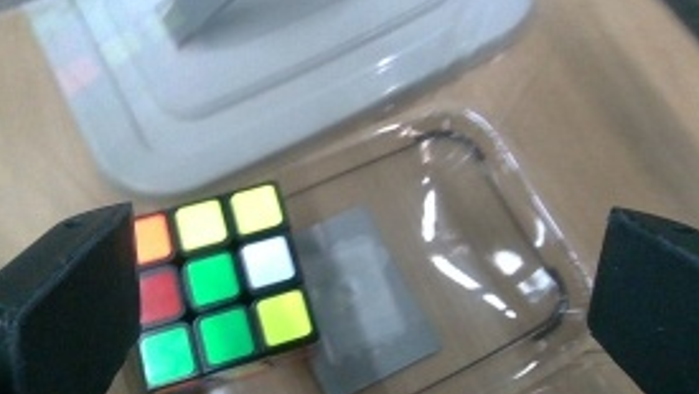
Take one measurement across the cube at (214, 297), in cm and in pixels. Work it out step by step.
Actual size ≈ 5.7 cm
Endpoints: (190, 205), (235, 371)
Size in the image = √((235 − 190)² + (371 − 205)²) = 172 px
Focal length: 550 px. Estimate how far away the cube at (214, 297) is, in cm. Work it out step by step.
Depth = focal length × actual size ÷ size in the image = 550 × 5.7 ÷ 172 = 18.2 cm
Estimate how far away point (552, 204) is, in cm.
25.2
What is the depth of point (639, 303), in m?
0.081
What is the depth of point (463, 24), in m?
0.289
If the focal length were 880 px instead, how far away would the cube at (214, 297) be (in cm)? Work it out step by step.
Depth = focal length × actual size ÷ size in the image = 880 × 5.7 ÷ 172 = 29.2 cm
